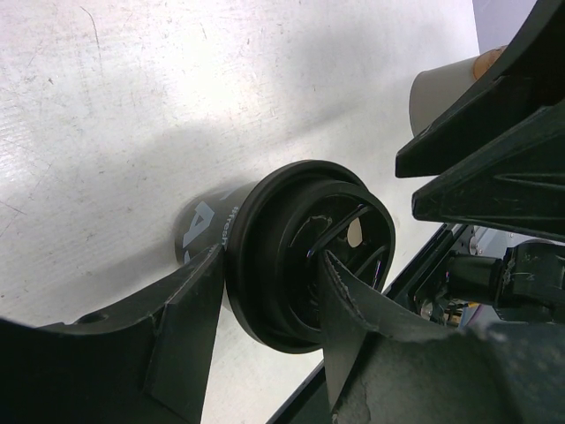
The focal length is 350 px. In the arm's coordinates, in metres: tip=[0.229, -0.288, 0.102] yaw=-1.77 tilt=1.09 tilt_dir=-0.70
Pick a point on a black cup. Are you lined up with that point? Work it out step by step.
Black cup: at (274, 223)
Going straight down, the gripper lands at: (268, 255)
Error right in the picture ≈ -0.005 m
Error up in the picture ≈ 0.014 m
Picture right, in the arm's axes = (cos(yaw), sin(yaw)) = (cos(-1.77), sin(-1.77)) = (-0.198, -0.980)
Picture up, in the arm's axes = (-sin(yaw), cos(yaw)) = (0.980, -0.198)
Move = error right × picture right + error up × picture up = -0.005 × (-0.198, -0.980) + 0.014 × (0.980, -0.198) = (0.015, 0.002) m
New position = tip + move = (0.229, -0.288) + (0.015, 0.002) = (0.244, -0.286) m
Length of the move = √(0.015² + 0.002²) = 0.015 m
Lined up (within 0.02 m)? 0.015 < 0.02, so yes
